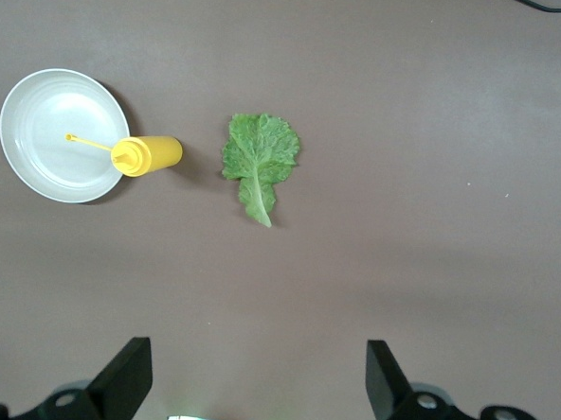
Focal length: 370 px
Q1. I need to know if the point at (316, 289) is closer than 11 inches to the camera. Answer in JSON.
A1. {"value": false}

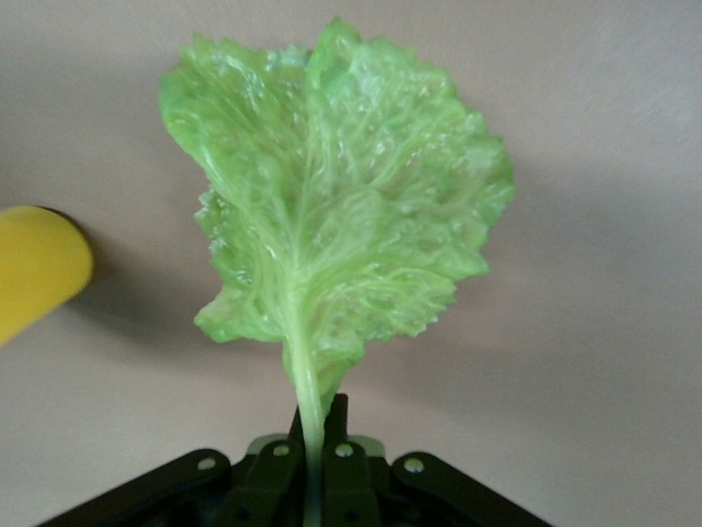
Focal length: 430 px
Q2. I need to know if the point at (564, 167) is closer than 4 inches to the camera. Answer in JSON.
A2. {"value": false}

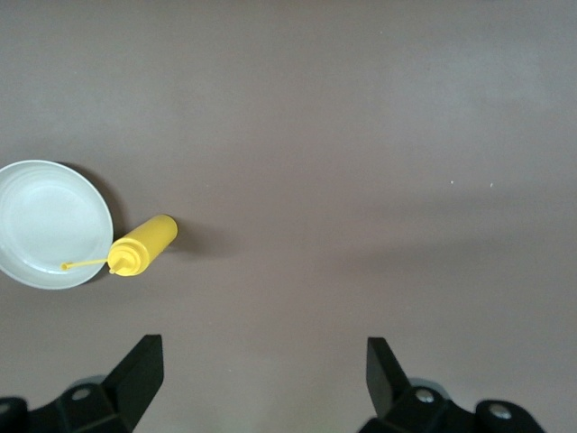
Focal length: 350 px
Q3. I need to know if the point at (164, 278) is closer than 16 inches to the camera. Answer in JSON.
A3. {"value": false}

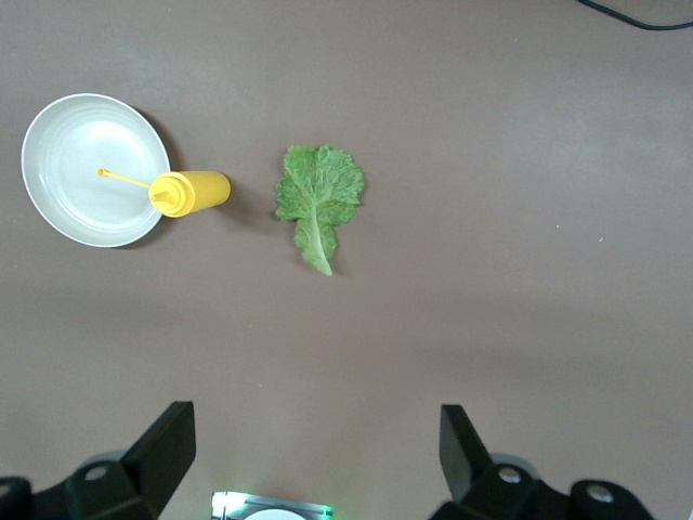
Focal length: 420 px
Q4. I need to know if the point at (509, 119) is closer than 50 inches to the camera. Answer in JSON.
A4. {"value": true}

